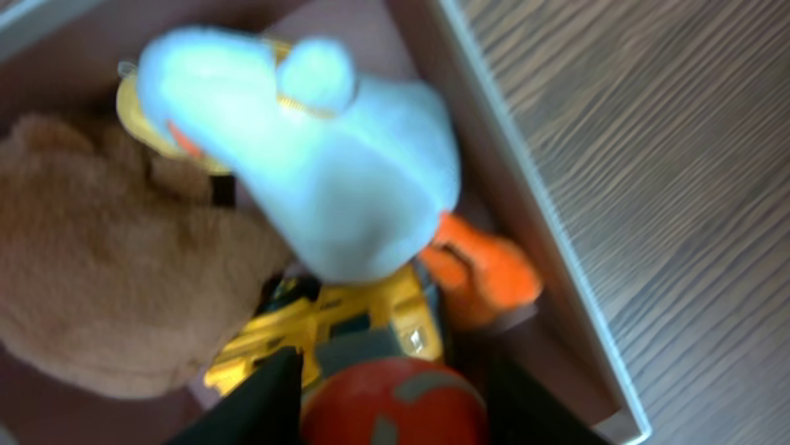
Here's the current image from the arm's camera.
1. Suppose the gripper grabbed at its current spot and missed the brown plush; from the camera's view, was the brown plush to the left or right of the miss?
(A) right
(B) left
B
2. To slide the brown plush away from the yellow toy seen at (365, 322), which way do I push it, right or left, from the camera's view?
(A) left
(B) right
A
